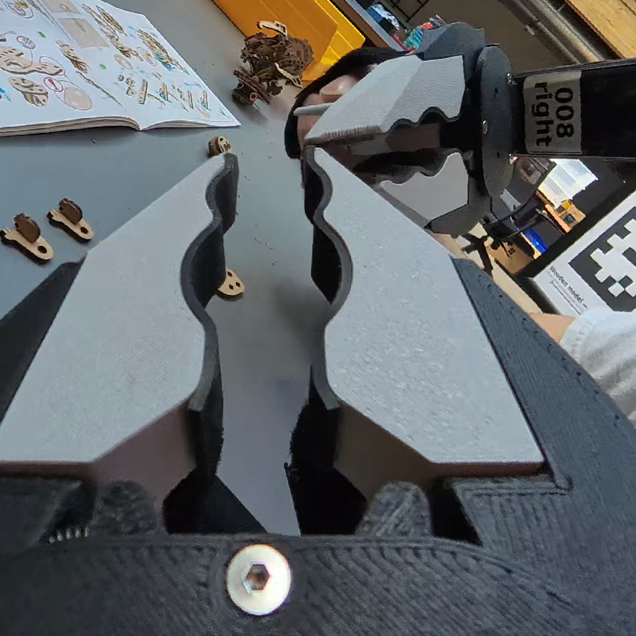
Find the depth of the surface at (x=277, y=490). Reply in plain English.
The camera is separated from the surface at (x=277, y=490) by 24.0 cm.
Verify: the surface at (x=296, y=377) has smaller depth from the camera than the surface at (x=567, y=368).
no
Is the surface at (x=338, y=105) nearer to the camera than the surface at (x=275, y=184), or the other way round? Reply in plain English.
Checking the surface at (x=275, y=184) against the surface at (x=338, y=105), the one with less depth is the surface at (x=338, y=105).
Depth estimate for the surface at (x=347, y=246), please. Reply in plain English.
From the viewpoint of this photo, the surface at (x=347, y=246) is 9.8 cm away.
